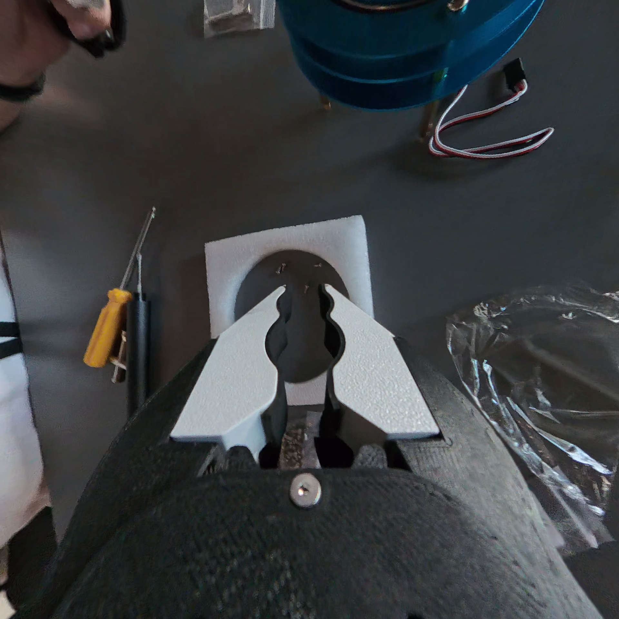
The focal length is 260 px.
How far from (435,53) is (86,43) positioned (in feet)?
0.74

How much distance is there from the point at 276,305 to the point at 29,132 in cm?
35.5

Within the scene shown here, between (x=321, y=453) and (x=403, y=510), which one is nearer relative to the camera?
(x=403, y=510)

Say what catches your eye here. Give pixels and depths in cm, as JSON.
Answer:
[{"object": "rod", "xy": [137, 335], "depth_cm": 20.7}, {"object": "yellow-handled screwdriver", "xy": [107, 326], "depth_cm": 21.4}]

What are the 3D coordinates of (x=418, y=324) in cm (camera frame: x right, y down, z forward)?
(6.9, 1.0, 16.5)

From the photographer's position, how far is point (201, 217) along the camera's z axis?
20.9 cm

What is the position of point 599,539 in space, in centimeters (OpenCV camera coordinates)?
(15.2, 12.0, 13.6)

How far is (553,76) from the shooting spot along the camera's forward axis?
0.15m

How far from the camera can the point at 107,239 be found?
0.769ft

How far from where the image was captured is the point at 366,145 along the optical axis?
17.5 centimetres

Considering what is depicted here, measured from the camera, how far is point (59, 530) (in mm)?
244

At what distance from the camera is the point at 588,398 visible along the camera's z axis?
0.456 ft

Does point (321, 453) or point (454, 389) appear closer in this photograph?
point (454, 389)

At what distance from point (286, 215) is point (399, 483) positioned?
0.579 ft

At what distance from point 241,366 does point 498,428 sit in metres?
0.15

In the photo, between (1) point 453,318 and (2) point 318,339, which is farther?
(2) point 318,339

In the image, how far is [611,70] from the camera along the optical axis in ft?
0.46

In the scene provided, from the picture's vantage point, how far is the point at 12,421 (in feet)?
0.79
